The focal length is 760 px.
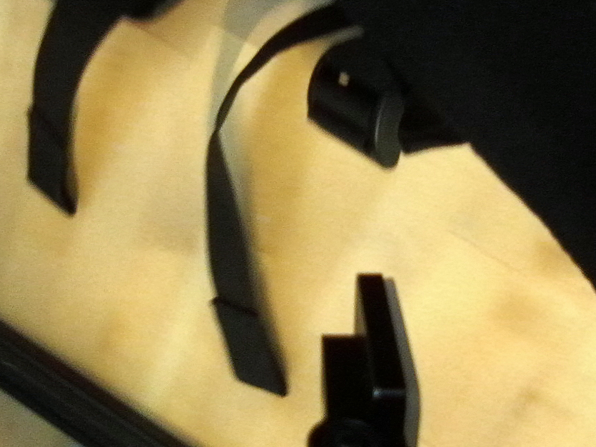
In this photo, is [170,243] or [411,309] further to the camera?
[170,243]

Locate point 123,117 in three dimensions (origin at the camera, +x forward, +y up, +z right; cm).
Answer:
(31.5, 4.4, -7.3)

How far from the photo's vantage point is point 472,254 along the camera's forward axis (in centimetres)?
27.9

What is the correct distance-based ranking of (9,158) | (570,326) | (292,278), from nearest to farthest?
(570,326), (292,278), (9,158)

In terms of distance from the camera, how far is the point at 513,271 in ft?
0.904

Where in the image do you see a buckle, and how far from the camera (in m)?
(355, 106), 0.249 m

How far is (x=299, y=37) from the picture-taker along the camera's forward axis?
274 millimetres

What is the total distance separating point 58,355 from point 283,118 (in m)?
0.184

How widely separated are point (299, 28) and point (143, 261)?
0.426 feet

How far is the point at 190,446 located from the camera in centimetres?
36.8

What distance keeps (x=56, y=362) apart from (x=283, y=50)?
0.205 meters

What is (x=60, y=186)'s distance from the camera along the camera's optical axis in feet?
1.105

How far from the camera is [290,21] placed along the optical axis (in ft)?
0.900

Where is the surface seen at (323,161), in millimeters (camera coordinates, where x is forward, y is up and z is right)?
(288, 24, 10)

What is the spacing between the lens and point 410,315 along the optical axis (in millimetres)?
298

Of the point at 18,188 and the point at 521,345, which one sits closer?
the point at 521,345

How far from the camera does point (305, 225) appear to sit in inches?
11.85

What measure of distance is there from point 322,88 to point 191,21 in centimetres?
6.7
